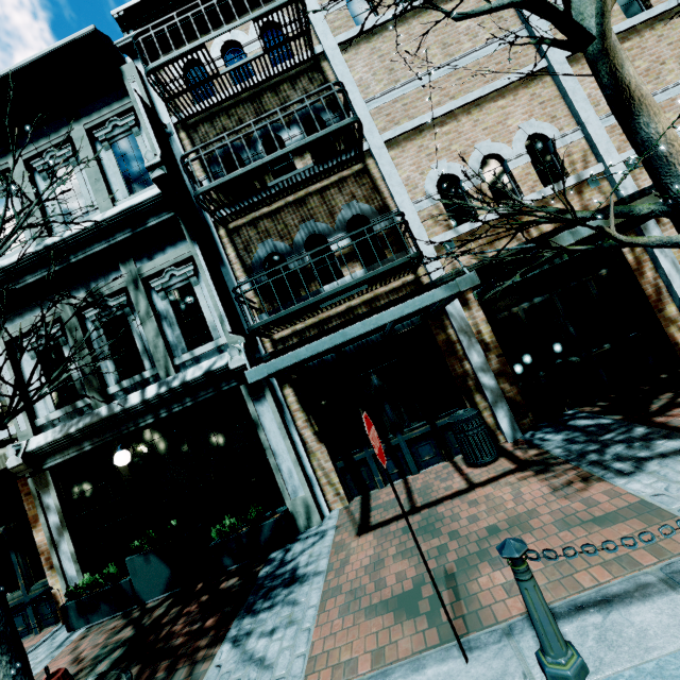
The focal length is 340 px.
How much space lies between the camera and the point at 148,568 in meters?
6.20

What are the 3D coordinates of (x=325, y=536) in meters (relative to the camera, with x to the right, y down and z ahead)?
(-0.24, 3.34, 5.80)

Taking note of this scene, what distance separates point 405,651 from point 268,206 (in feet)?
24.5

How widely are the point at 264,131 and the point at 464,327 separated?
6.07 metres

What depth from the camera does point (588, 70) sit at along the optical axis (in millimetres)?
7004

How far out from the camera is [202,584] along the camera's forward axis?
6.04 meters

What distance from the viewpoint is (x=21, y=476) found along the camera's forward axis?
22.9 ft

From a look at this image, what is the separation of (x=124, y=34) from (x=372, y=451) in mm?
10818

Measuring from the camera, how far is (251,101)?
25.0 ft

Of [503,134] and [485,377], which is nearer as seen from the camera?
[485,377]

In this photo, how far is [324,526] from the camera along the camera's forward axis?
20.4ft

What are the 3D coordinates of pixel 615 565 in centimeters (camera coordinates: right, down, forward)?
(237, 194, 292)

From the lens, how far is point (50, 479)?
708 centimetres

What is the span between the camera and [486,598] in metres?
3.14

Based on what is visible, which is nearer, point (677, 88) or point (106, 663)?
point (106, 663)

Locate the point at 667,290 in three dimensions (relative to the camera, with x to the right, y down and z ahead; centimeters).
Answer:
(633, -95, 656)

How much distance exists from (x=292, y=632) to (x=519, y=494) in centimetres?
328

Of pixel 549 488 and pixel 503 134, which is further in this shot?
pixel 503 134

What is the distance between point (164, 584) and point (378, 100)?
1048 centimetres

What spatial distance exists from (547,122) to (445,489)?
7.52m

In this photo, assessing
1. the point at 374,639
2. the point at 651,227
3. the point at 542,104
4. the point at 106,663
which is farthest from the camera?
the point at 542,104

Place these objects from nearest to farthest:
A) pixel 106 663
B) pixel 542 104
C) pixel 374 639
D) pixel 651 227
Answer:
1. pixel 374 639
2. pixel 106 663
3. pixel 651 227
4. pixel 542 104

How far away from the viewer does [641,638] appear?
2.27 m
